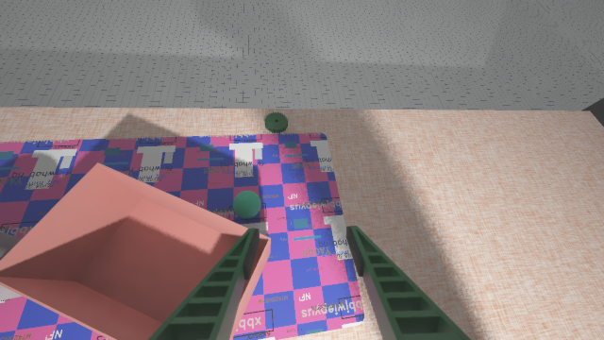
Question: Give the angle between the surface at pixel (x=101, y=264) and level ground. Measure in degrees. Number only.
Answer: 0

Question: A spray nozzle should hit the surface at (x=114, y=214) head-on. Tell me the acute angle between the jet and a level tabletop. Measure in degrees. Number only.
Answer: 0

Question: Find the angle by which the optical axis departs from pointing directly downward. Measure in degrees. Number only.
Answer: 29

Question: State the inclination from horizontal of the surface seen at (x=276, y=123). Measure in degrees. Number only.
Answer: 1

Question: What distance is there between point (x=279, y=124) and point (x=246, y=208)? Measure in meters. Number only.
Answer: 0.190

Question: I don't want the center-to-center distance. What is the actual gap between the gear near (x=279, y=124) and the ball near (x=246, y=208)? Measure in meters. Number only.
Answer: 0.139

